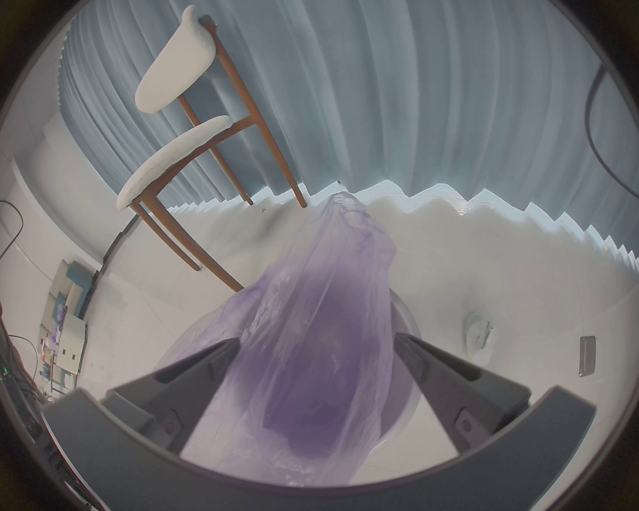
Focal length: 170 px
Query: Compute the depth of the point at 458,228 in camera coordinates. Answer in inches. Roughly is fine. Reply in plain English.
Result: Along the camera's viewing axis, the point at 458,228 is 18 inches out.
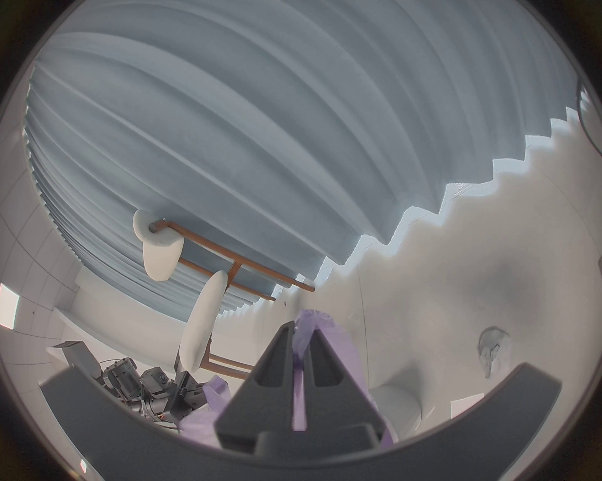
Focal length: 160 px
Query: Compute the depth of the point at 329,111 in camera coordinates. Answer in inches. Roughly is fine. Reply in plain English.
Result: Along the camera's viewing axis, the point at 329,111 is 13 inches out.
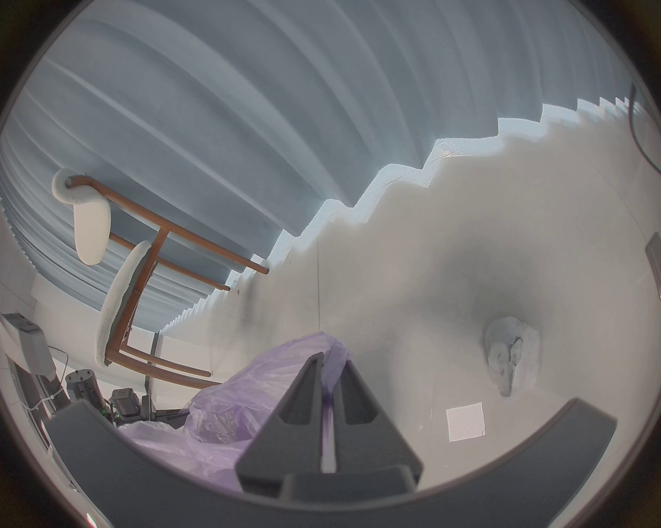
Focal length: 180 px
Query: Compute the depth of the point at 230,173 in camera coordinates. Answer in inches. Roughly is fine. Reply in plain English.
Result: Along the camera's viewing axis, the point at 230,173 is 15 inches out.
